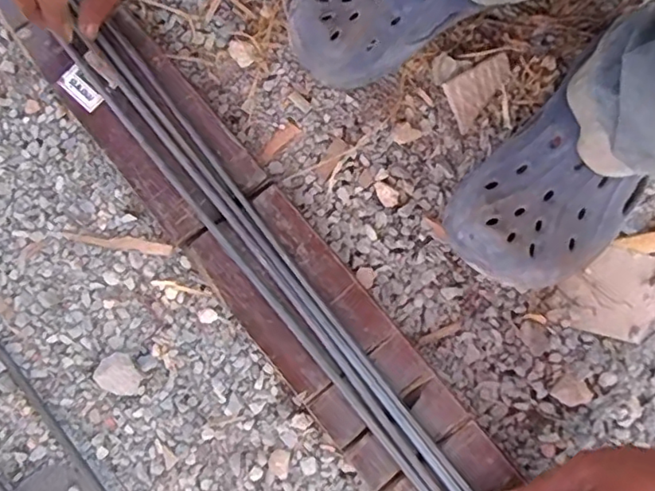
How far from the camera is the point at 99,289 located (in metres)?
0.448

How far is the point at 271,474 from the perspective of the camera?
0.442 metres

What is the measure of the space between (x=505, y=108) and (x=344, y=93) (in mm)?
134

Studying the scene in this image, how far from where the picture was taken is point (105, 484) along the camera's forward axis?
0.425m

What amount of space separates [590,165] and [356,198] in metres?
0.169

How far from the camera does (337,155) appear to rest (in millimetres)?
473

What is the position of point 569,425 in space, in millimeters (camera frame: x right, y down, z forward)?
(185, 138, 469)

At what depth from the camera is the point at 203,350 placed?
1.474 feet

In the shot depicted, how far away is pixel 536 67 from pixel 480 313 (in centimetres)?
21.3

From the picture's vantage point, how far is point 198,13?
1.599 ft

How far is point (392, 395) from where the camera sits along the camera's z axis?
439mm

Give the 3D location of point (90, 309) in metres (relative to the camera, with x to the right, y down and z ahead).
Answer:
(-0.191, 0.052, 0.446)

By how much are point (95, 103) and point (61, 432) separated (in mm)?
264

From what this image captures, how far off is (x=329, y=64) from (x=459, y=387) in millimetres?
272

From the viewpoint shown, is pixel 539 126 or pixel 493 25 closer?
pixel 539 126

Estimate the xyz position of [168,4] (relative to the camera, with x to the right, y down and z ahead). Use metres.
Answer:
(-0.141, -0.214, 0.492)

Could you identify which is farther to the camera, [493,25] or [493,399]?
[493,25]

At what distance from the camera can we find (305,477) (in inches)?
17.50

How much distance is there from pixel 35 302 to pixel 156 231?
0.370 feet

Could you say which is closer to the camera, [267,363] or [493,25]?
[267,363]

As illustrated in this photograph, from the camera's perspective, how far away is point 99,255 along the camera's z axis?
17.78 inches
